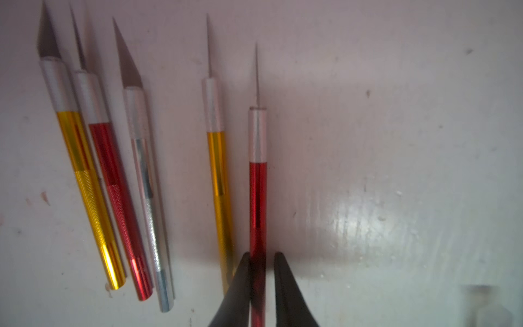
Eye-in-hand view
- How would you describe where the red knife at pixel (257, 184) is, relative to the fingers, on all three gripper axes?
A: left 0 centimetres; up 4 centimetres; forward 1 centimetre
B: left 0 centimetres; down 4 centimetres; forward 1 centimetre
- A
